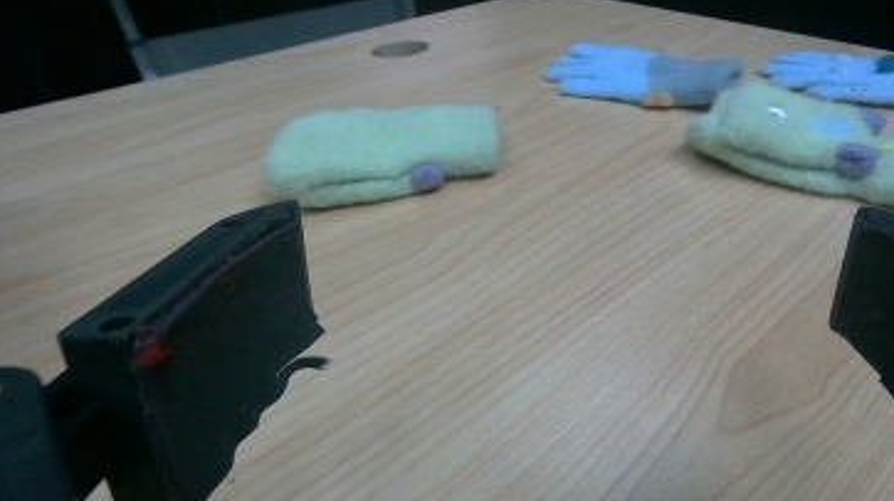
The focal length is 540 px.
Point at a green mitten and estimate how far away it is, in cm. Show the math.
Pixel: (351, 156)
Edges: (268, 164), (497, 142)
Span in pixels = √((497 − 268)² + (164 − 142)²) = 230 px
Real span ≈ 10.6 cm
Distance = focal length × real span / span in pixels = 540 × 10.6 / 230 = 24.9 cm
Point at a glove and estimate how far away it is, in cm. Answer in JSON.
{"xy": [603, 72], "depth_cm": 36.3}
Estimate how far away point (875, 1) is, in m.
0.524
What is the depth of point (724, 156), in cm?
25.7
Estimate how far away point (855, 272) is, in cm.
8.5
